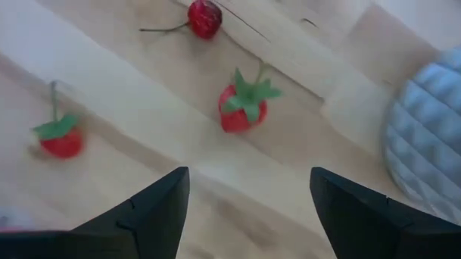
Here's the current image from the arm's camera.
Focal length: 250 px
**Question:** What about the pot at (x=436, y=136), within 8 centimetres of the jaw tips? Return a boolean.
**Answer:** false

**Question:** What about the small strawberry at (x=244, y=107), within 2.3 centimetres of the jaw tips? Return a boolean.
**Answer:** false

